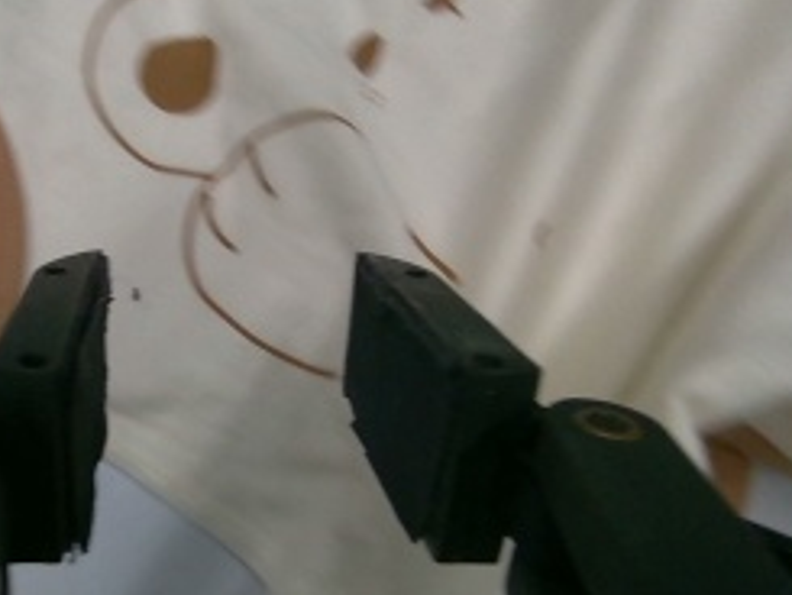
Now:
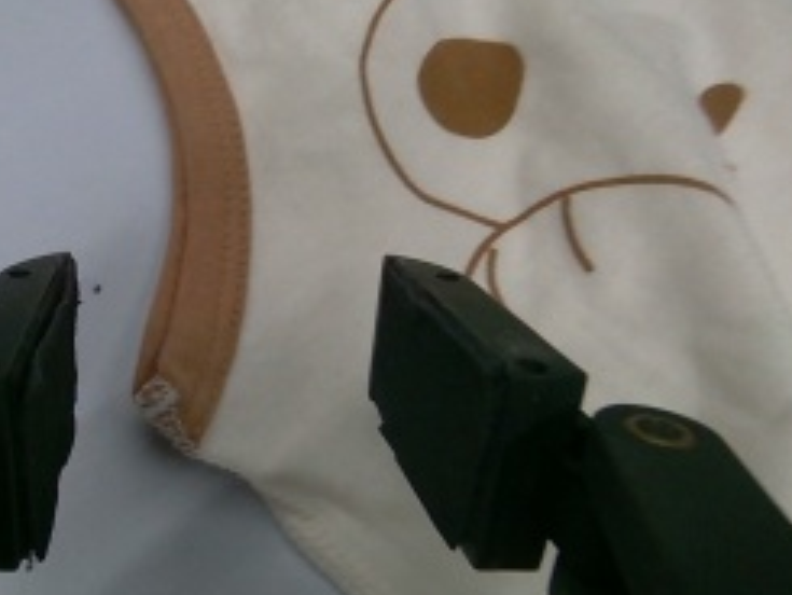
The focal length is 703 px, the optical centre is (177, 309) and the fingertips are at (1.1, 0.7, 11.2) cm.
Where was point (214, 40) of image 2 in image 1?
out of view
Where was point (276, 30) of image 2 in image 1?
[22, 61]
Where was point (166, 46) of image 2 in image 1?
out of view
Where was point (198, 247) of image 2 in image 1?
out of view
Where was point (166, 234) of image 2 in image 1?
out of view
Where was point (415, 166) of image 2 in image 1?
[143, 144]
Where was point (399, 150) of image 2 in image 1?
[128, 134]
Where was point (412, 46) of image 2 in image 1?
[127, 53]
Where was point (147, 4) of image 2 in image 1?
out of view
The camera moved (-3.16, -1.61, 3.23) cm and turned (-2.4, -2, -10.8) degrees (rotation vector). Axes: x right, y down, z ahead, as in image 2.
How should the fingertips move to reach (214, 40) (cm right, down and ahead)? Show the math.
In image 1: out of view, so can't triangulate
Depth ~ 13.6 cm
Right of the camera = (x - centre x) * depth / focal length = (214 - 177) * 13.6 / 703 = 0.7 cm
Down from the camera = (y - centre y) * depth / focal length = (40 - 309) * 13.6 / 703 = -5.2 cm
From the fingertips = (right, down, depth) - fingertips = (0.7, -5.2, 13.6) - (1.1, 0.7, 11.2) = (-0.4, -5.9, 2.4) cm
Between the fingers? no
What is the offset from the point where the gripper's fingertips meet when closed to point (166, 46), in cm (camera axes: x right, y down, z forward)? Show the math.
In image 1: out of view, so can't triangulate
Depth ~ 14.6 cm
Right of the camera = (x - centre x) * depth / focal length = (166 - 177) * 14.6 / 703 = -0.2 cm
Down from the camera = (y - centre y) * depth / focal length = (46 - 309) * 14.6 / 703 = -5.5 cm
From the fingertips = (right, down, depth) - fingertips = (-0.2, -5.5, 14.6) - (1.1, 0.7, 11.2) = (-1.3, -6.2, 3.4) cm
Between the fingers? no
